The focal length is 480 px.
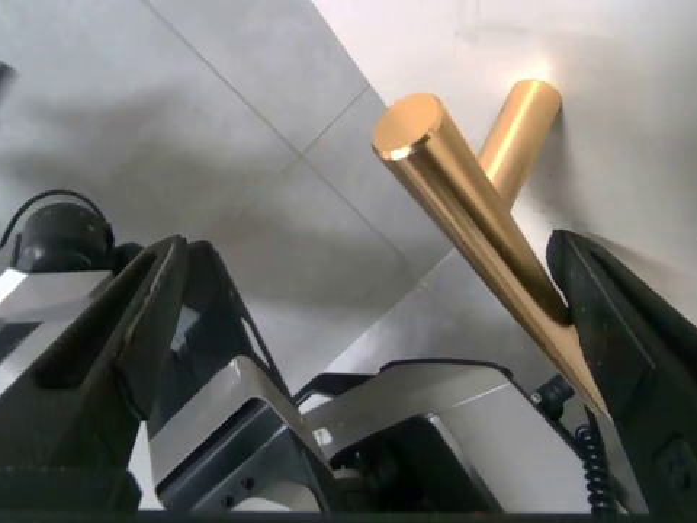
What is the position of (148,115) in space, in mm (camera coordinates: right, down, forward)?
(-240, -175, 561)

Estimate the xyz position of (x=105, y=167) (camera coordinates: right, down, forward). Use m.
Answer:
(-0.306, -0.118, 0.587)

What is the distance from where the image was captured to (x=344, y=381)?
0.704m

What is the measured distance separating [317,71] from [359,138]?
12.1 cm

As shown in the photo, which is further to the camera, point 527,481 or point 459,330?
point 459,330

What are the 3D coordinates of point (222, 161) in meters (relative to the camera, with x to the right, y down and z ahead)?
(-0.170, -0.134, 0.636)

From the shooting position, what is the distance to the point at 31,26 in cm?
47.3

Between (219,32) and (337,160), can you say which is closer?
(219,32)

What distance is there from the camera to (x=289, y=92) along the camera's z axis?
0.608 m

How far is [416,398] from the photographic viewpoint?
2.036 feet

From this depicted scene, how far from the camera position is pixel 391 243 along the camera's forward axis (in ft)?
2.764

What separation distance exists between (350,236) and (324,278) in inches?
3.74

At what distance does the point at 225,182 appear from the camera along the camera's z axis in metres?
0.659

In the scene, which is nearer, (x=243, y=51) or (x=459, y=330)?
(x=243, y=51)

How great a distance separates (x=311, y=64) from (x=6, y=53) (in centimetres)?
33.3

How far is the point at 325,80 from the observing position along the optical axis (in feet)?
2.019

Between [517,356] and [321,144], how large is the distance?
44.8 centimetres

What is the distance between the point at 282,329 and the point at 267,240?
8.38 inches

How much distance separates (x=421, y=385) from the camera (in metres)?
0.626

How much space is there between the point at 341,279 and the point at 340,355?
0.688 feet

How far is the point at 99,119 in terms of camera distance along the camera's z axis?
54.7 cm
